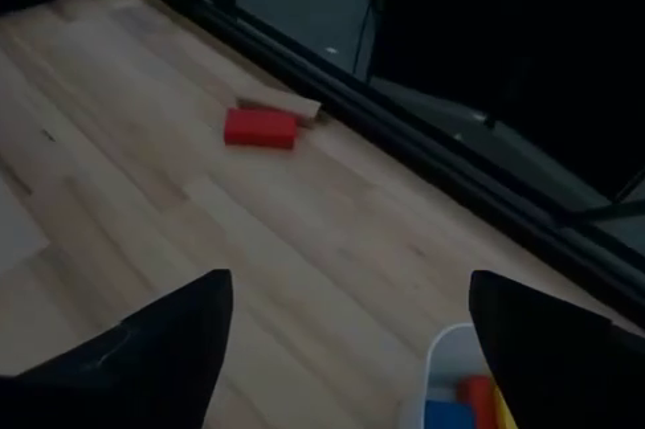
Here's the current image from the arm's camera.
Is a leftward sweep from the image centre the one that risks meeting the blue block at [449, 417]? no
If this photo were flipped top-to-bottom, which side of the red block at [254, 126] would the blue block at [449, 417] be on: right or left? right
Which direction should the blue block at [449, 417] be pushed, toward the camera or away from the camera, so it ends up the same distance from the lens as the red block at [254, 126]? away from the camera
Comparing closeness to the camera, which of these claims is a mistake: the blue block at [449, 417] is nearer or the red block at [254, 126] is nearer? the red block is nearer
